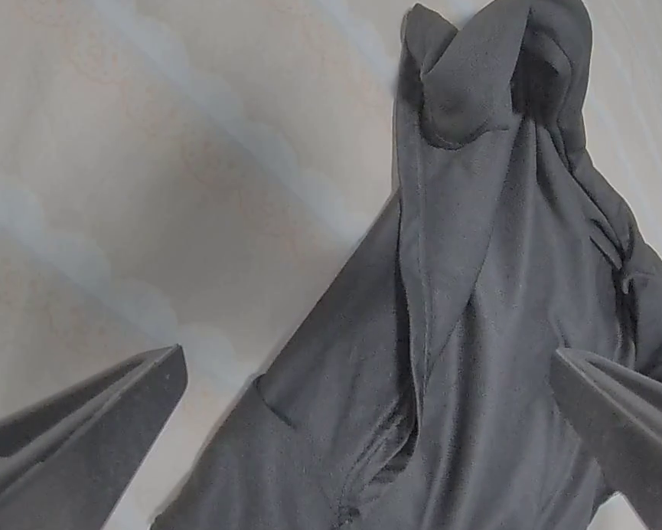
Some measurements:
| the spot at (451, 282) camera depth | 195 mm |
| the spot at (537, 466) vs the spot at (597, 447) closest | the spot at (597, 447) |
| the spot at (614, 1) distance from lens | 293 mm |
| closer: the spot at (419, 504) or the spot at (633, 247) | the spot at (419, 504) |
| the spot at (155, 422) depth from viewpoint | 92 mm |
